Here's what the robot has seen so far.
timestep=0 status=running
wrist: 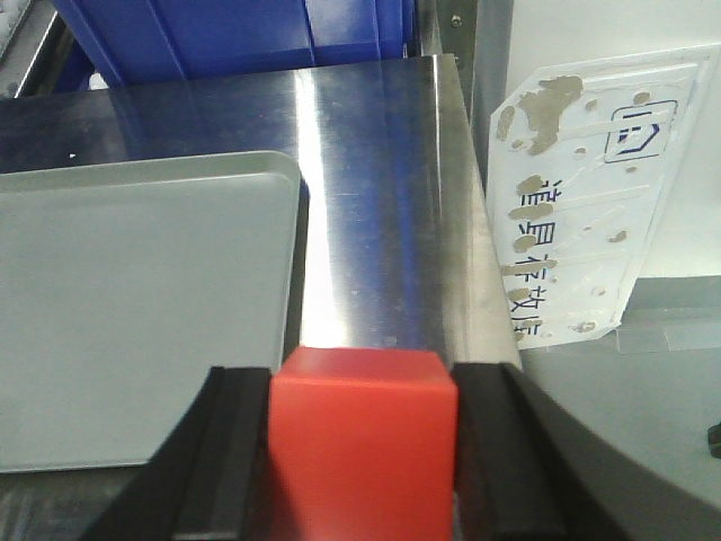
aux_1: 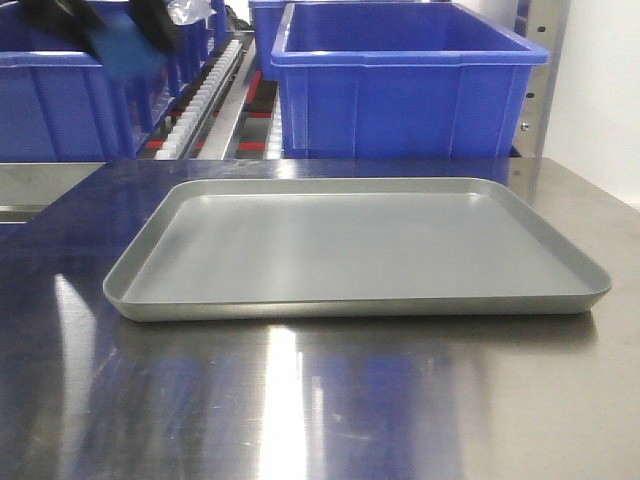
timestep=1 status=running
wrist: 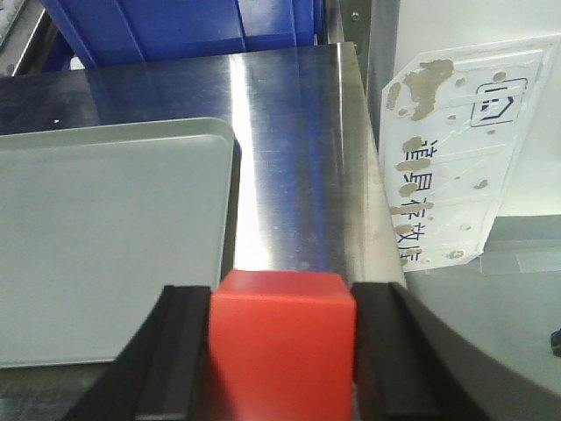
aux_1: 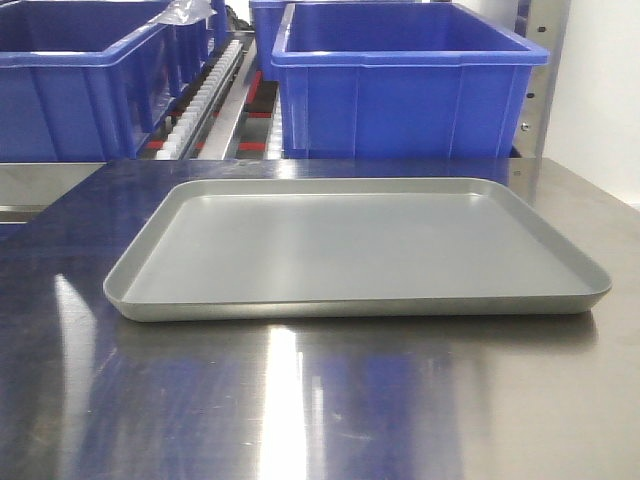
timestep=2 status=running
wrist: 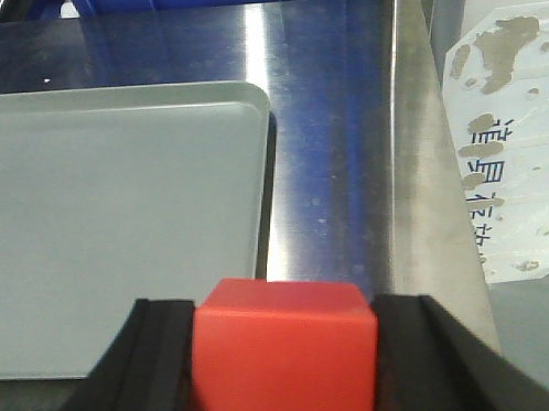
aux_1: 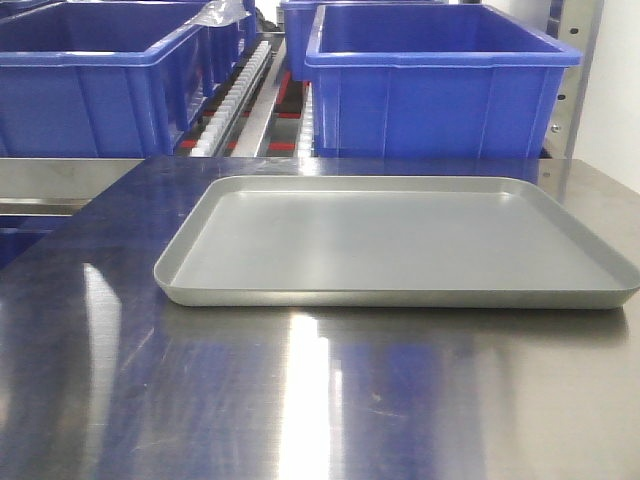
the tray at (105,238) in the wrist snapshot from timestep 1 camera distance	0.364 m
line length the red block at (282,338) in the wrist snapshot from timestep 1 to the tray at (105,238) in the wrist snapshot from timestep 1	0.306 m
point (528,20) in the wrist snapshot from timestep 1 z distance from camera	0.734 m
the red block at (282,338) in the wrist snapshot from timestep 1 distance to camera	0.095 m
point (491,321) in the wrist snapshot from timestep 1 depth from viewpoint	1.084 m
